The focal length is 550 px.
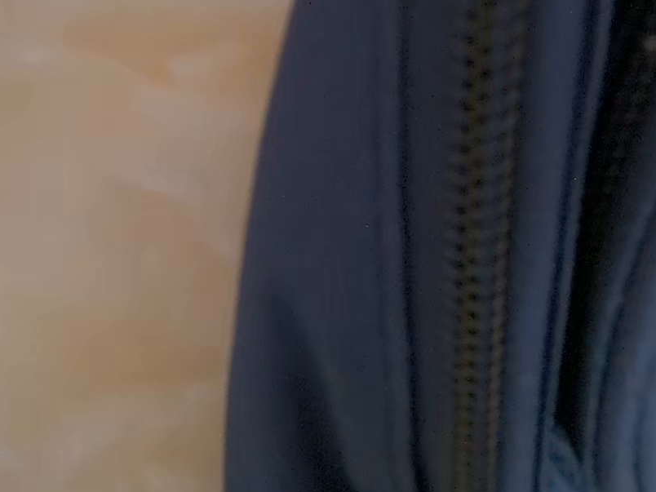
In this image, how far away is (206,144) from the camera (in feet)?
0.258

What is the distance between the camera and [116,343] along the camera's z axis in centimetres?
8.5

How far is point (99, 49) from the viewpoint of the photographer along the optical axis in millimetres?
74

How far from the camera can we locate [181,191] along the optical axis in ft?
0.263

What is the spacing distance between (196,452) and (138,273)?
29 millimetres

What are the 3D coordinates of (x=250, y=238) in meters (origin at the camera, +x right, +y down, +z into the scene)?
(-0.009, -0.001, 0.078)

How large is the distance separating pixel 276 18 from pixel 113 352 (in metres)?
0.047

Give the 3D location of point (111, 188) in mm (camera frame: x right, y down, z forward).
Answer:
(-25, -6, 79)

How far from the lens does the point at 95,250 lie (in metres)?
0.081

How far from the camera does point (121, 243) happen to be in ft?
0.266

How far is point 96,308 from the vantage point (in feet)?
0.273

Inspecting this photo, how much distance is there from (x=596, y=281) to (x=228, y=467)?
0.199ft

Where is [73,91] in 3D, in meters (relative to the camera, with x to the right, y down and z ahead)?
(-0.027, -0.016, 0.075)

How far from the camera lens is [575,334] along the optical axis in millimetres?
65

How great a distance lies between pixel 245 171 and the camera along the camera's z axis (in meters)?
0.081
